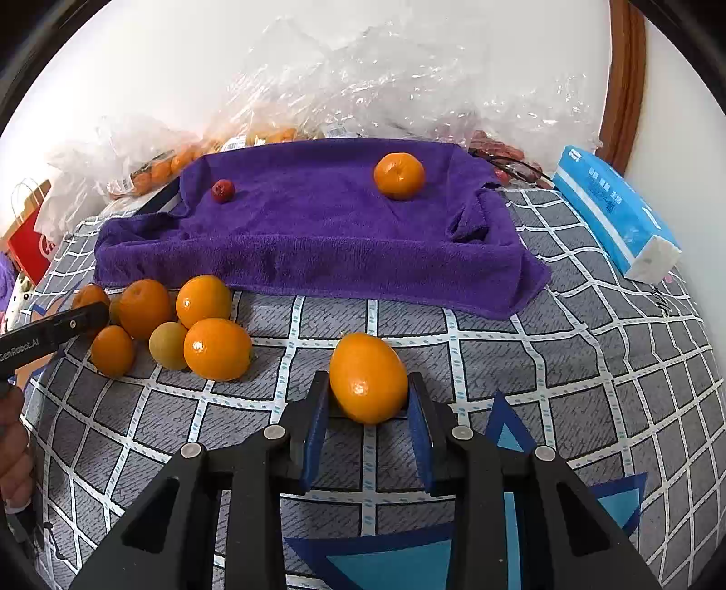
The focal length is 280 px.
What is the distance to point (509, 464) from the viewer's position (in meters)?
0.06

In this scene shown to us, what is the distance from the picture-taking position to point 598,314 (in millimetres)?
137

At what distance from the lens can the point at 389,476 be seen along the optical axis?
3.84 inches

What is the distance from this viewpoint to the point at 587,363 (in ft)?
0.37

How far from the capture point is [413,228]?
199mm

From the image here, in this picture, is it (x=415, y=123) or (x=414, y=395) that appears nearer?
(x=414, y=395)

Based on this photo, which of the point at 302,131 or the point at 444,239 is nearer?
the point at 444,239

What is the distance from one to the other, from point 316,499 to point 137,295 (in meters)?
0.15

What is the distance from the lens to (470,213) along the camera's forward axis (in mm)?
175

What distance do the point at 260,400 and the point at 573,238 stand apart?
0.27 meters

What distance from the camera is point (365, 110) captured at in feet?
0.88

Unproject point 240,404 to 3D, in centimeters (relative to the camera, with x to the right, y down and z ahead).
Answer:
(-6.1, 4.6, 11.9)

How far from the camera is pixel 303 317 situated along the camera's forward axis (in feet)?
0.50

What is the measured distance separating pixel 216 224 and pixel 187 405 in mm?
167

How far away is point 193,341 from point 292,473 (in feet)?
0.28

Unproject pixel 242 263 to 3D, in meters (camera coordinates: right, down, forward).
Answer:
(-0.073, -0.026, 0.150)

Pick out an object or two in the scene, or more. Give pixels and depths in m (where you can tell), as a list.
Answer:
- mandarin (398, 174): 0.207 m
- oval orange (367, 376): 0.102 m
- blue tissue pack (612, 213)
- red fruit (223, 189): 0.234 m
- red paper bag (27, 236)

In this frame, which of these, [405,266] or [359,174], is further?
[359,174]
